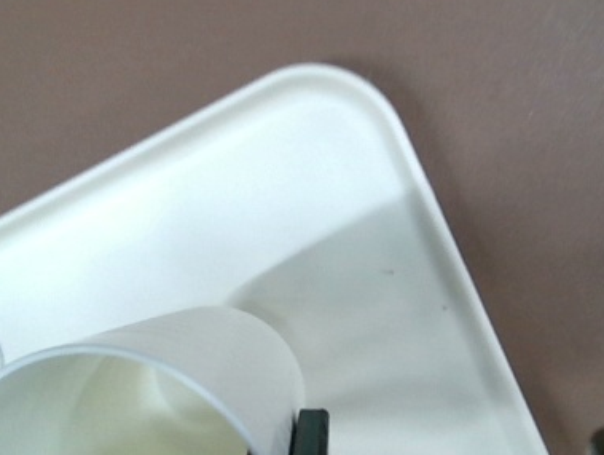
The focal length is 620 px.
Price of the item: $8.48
Question: Which object, the surface at (571,264) or the surface at (144,197), has more distance to the camera?
Answer: the surface at (144,197)

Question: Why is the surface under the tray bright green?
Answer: The surface under the tray is brown, not bright green.

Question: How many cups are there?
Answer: One cup.

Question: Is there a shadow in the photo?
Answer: Yes, there is.

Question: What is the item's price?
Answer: $8.48

Question: Report the point-to-point distance between the tray located at (297,184) and the surface at (571,264).
Answer: 9.4cm

